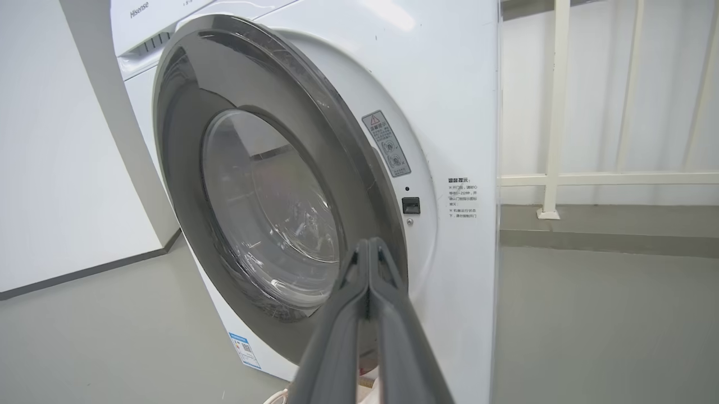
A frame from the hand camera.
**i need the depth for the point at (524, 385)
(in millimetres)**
599 millimetres.

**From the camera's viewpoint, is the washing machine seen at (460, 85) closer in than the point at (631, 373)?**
Yes.

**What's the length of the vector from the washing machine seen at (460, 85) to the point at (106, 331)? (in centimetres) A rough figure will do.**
149 centimetres.

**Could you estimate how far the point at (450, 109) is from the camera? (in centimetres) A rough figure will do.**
28 centimetres.

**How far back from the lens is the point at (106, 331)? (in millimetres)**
1071 millimetres.

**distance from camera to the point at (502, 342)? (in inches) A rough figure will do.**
28 inches.

